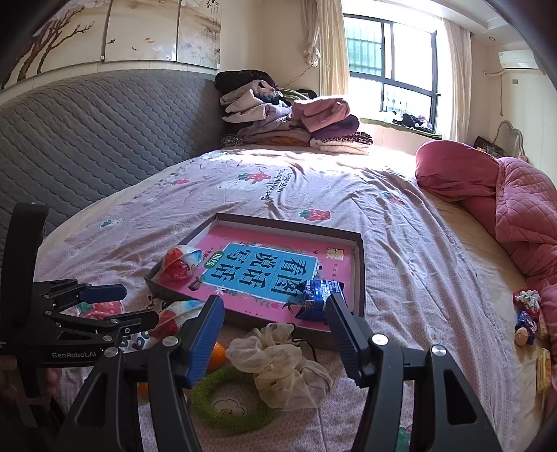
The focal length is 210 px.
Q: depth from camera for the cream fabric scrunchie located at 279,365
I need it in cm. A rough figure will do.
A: About 15 centimetres.
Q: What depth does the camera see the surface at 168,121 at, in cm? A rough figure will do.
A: About 87 centimetres.
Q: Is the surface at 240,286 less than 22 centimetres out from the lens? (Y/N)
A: N.
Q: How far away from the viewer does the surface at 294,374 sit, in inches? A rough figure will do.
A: About 6 inches.
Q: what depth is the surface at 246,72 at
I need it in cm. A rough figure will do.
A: About 114 centimetres.
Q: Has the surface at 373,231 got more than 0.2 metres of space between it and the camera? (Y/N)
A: Y.
